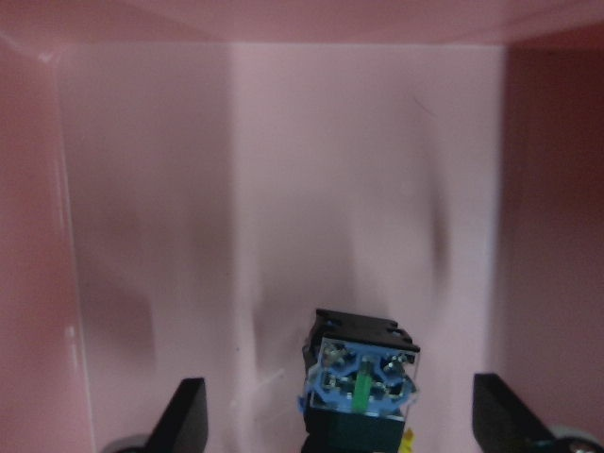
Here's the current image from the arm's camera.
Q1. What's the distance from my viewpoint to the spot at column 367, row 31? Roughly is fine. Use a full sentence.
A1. The z-distance from the camera to the spot at column 367, row 31 is 6 inches.

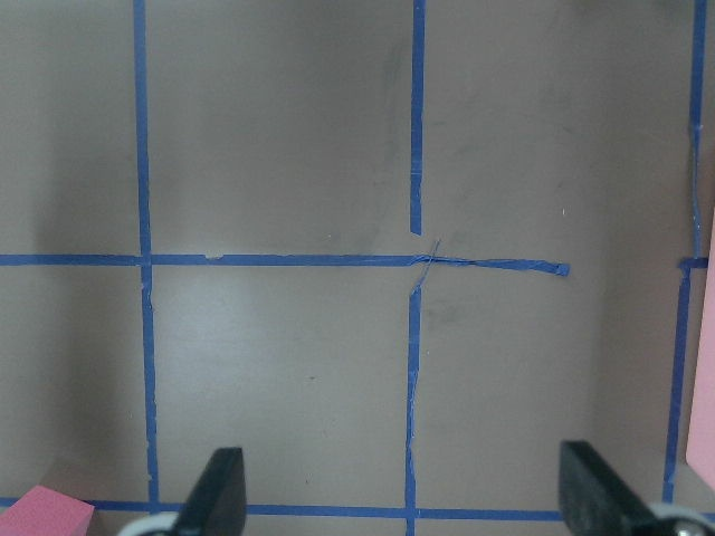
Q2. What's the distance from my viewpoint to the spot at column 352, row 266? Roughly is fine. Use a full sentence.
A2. The z-distance from the camera to the spot at column 352, row 266 is 18 inches.

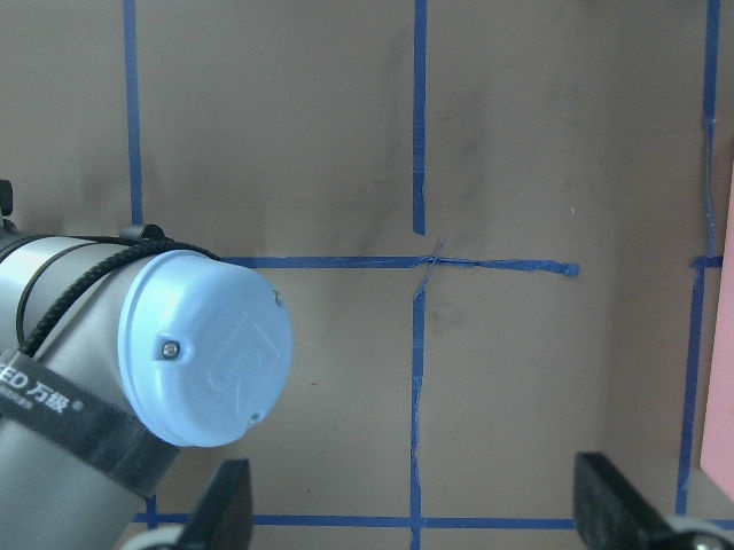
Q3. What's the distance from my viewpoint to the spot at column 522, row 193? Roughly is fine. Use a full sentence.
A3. The z-distance from the camera to the spot at column 522, row 193 is 17 inches.

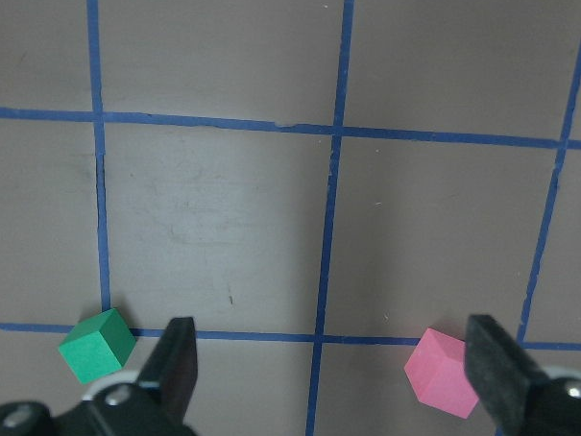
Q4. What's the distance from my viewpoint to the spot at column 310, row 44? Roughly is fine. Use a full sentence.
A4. The z-distance from the camera to the spot at column 310, row 44 is 17 inches.

